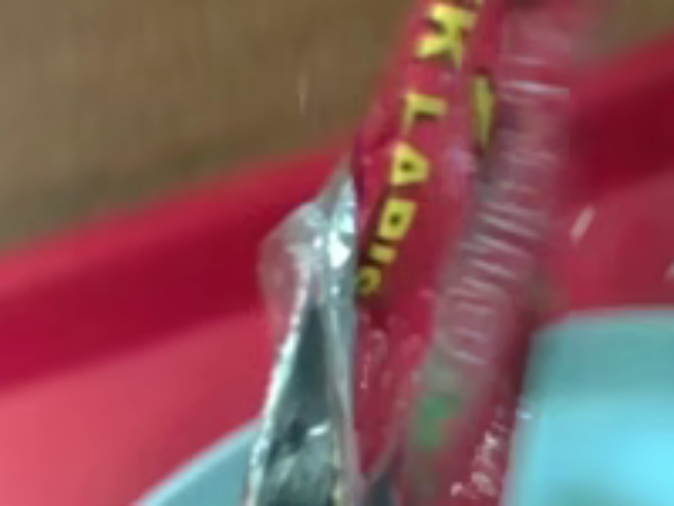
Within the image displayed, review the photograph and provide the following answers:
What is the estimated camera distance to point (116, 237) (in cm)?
13.8

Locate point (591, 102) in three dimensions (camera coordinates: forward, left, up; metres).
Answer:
(0.145, -0.034, 0.020)

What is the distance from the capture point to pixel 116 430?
14.6cm

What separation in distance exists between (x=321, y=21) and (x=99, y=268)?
50 millimetres

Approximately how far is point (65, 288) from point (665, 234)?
0.268 ft

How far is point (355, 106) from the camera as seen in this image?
15.8cm

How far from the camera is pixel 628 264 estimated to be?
0.498ft

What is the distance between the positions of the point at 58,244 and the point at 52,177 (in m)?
0.020

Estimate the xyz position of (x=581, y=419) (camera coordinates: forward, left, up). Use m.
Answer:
(0.139, -0.031, -0.021)

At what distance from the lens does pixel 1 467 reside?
14.5cm

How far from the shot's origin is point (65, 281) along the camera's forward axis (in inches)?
5.46

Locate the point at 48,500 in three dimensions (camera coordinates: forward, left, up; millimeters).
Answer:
(145, 38, -33)

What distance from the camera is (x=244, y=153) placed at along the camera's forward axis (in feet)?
0.512

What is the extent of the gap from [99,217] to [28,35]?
0.029m

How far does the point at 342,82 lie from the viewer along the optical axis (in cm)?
15.8

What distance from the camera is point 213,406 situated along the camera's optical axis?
14.7 centimetres
